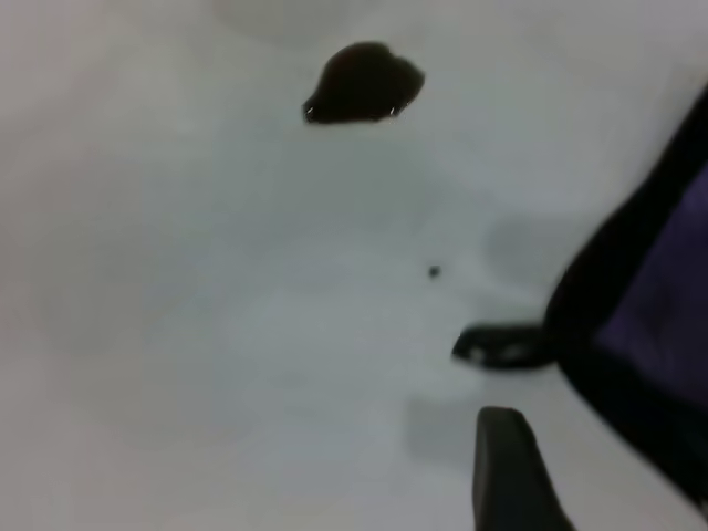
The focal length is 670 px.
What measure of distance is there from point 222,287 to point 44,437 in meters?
0.10

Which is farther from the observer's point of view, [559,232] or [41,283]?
[41,283]

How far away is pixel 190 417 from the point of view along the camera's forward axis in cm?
28.5

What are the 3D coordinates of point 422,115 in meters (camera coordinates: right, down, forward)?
(0.030, -0.063, 0.273)

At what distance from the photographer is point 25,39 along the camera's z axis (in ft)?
1.01

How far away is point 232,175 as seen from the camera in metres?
0.29

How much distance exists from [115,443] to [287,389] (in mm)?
80

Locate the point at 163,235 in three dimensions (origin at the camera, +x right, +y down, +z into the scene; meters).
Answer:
(-0.080, -0.016, 0.292)

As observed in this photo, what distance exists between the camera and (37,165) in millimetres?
305

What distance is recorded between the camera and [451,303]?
0.27 metres

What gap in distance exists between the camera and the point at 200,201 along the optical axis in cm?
28.9

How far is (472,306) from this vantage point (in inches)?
10.42

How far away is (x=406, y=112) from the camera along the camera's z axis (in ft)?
0.90

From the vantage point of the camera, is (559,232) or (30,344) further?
(30,344)

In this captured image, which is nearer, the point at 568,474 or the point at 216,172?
the point at 568,474

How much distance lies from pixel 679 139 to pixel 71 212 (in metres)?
0.25

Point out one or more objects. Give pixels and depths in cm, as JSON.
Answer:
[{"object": "rag", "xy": [664, 298], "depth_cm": 23.5}]

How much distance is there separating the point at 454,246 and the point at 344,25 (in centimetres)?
10.3
